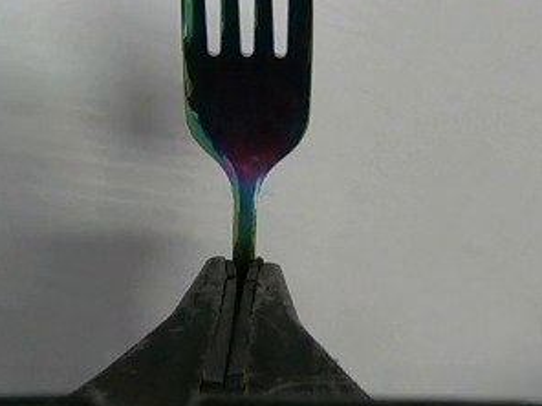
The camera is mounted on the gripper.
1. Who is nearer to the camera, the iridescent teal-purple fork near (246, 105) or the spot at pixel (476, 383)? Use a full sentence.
Between the iridescent teal-purple fork near (246, 105) and the spot at pixel (476, 383), the one more in the foreground is the iridescent teal-purple fork near (246, 105).
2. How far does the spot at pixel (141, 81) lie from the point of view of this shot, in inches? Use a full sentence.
By my estimate, the spot at pixel (141, 81) is 7.3 inches from the camera.
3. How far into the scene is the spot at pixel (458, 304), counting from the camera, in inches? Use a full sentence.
The camera sees the spot at pixel (458, 304) at a depth of 9.3 inches.
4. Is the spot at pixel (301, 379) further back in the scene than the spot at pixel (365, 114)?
no
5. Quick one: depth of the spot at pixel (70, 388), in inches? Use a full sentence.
From the lens, the spot at pixel (70, 388) is about 8.0 inches away.
